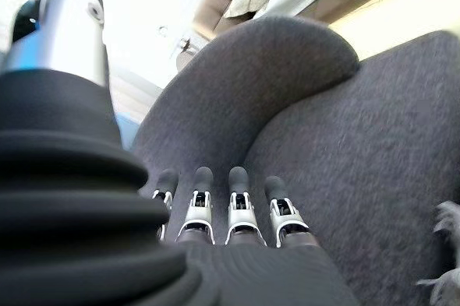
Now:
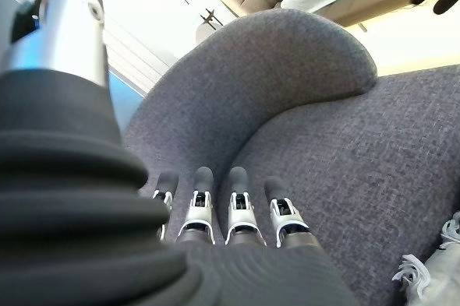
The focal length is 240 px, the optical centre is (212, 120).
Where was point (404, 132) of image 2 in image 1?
[401, 98]
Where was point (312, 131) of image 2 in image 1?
[313, 120]
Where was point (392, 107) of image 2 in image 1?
[383, 81]
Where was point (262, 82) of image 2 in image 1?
[254, 87]
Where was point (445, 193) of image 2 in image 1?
[456, 141]
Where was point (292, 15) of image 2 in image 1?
[271, 19]
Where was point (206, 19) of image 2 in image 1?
[183, 47]
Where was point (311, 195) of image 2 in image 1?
[330, 176]
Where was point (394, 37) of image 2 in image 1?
[359, 34]
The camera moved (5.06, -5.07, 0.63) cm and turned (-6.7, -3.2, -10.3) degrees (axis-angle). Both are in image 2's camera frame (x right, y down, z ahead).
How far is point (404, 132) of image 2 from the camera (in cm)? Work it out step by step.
Same point in image 1: (401, 98)
Lens distortion: too large to triangulate
Depth ~ 43.9 cm
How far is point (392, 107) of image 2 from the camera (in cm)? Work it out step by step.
Same point in image 1: (383, 81)
Lens distortion: too large to triangulate
Depth ~ 49.5 cm
